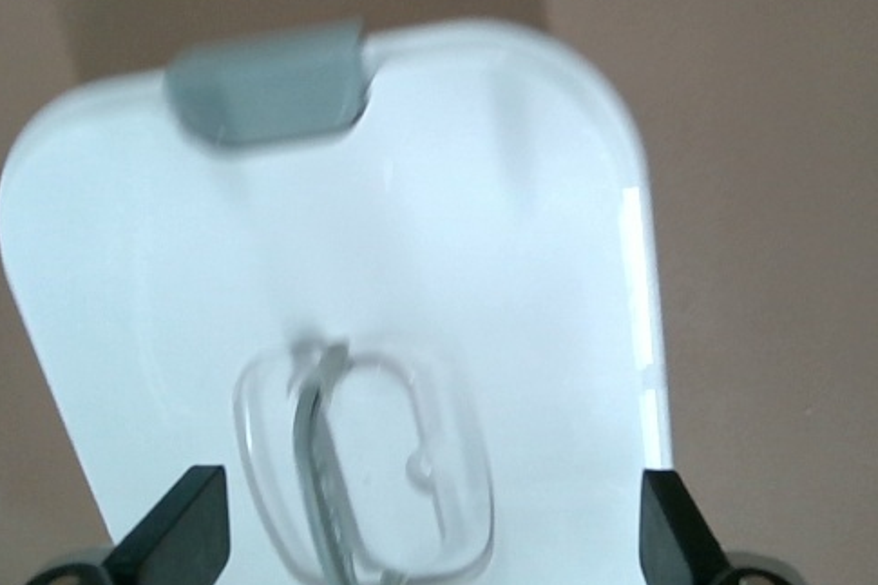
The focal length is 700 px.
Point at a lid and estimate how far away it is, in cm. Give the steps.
Pixel: (377, 305)
Edges: (46, 375), (659, 334)
Apparent size = sqrt((659 - 46)^2 + (375 - 334)^2) = 614 px
Actual size: about 23.4 cm
Distance from the camera = focal length * actual size / apparent size = 700 * 23.4 / 614 = 26.7 cm
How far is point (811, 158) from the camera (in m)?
0.385
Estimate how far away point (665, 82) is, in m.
0.374
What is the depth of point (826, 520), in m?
0.464
